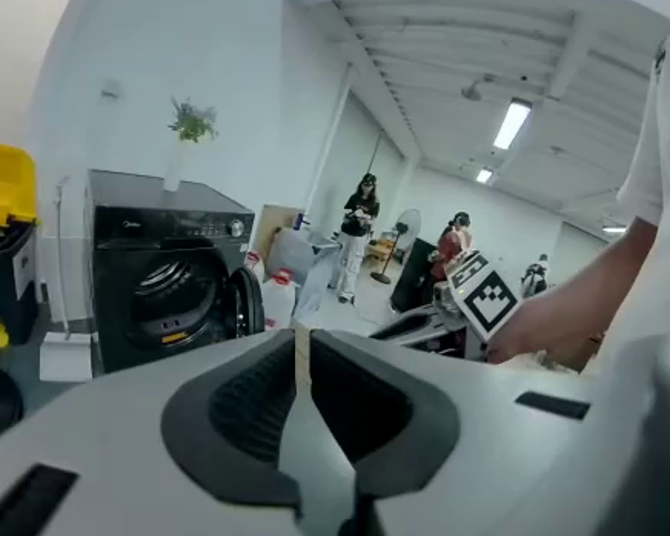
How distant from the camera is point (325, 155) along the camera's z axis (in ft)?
7.419

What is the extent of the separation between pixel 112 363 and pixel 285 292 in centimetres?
98.6

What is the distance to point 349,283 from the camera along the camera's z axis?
115.44 inches

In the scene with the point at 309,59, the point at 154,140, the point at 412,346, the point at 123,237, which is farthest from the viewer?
the point at 309,59

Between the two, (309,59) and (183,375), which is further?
(309,59)

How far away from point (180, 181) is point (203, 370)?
119.6 cm

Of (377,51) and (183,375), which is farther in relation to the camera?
(377,51)

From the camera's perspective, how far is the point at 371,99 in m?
2.610

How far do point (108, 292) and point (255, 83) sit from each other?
1.556 metres

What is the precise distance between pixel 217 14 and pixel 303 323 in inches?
100.37

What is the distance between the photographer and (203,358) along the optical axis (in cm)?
8.0

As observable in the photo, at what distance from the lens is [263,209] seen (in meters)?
1.917

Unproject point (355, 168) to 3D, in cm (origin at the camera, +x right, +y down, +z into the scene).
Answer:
(33.8, -149.0, 327.6)

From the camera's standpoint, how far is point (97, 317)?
521mm

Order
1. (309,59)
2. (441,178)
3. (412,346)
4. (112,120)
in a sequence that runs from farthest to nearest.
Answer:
(441,178) → (309,59) → (112,120) → (412,346)

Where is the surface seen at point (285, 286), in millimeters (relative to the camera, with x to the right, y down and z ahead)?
(-311, 121, 1446)

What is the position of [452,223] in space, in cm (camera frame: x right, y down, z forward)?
(146.1, -50.8, 271.6)

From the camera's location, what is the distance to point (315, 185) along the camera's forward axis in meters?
2.359

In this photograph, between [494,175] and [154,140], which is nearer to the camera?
[154,140]

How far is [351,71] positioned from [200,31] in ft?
5.571

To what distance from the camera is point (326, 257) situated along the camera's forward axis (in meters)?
2.170

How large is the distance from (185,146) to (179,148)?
2.6cm

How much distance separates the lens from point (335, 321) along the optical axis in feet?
8.421
